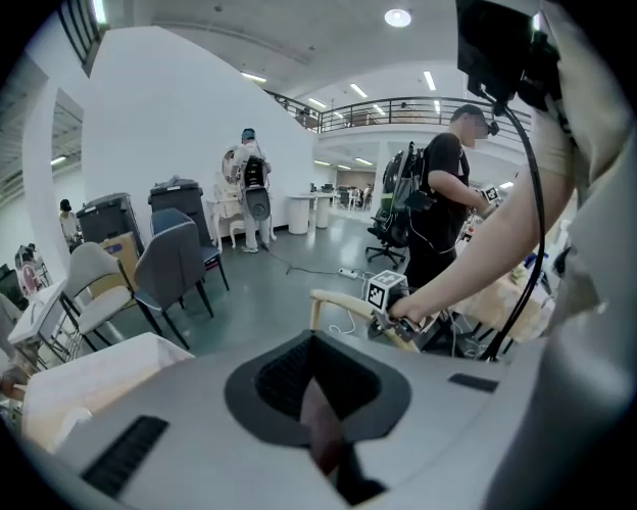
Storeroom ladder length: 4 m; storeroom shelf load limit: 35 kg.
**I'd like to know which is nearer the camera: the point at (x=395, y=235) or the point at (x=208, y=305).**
the point at (x=208, y=305)

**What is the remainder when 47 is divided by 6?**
The remainder when 47 is divided by 6 is 5.

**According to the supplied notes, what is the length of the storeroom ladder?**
4 m

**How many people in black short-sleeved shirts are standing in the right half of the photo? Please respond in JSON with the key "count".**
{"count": 1}

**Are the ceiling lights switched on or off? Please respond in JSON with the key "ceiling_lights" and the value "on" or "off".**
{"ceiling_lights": "on"}

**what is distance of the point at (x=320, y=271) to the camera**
about 1.86 m

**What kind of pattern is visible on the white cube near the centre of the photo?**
The white cube bears a black-and-white square marker pattern.

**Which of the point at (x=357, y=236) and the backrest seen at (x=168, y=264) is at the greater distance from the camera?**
the point at (x=357, y=236)

